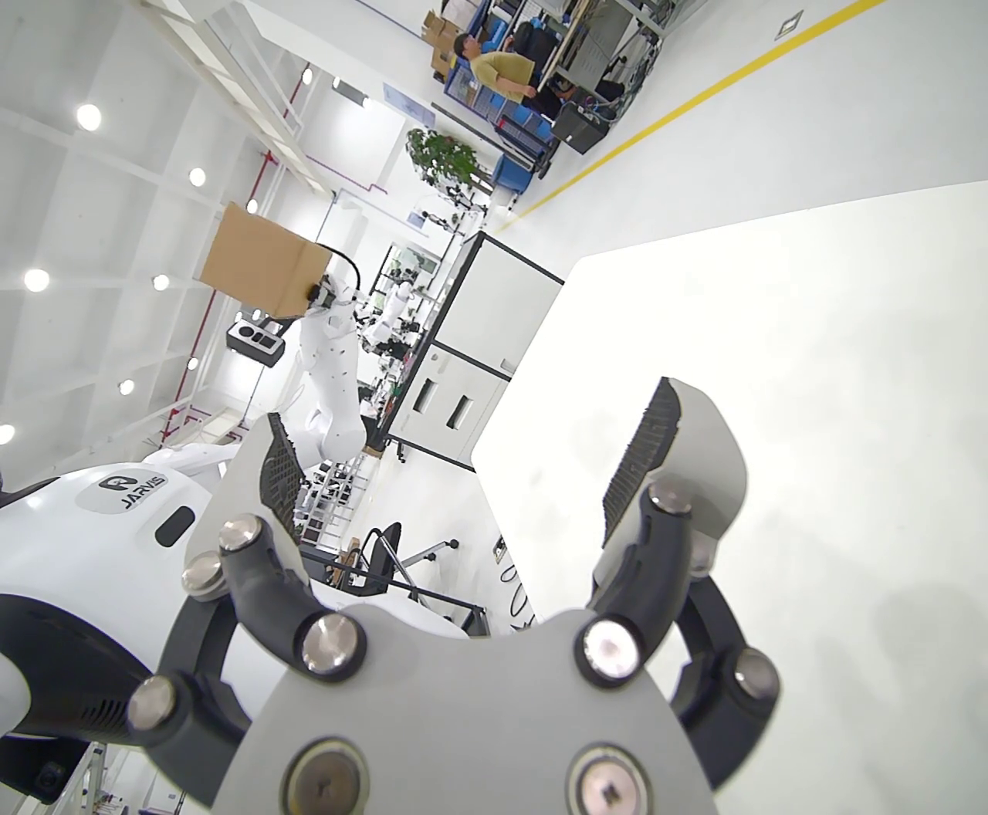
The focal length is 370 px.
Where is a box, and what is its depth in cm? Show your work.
Pixel: (262, 264)
Edges: (244, 303), (281, 227)
Span in the image = sqrt((281 - 244)^2 + (303 - 227)^2) = 85 px
Physical span: about 7.9 cm
Depth = focal length * physical span / span in the image = 370 * 7.9 / 85 = 34.4 cm
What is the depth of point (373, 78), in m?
4.309
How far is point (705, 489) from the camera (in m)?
0.076
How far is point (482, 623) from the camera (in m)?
1.694
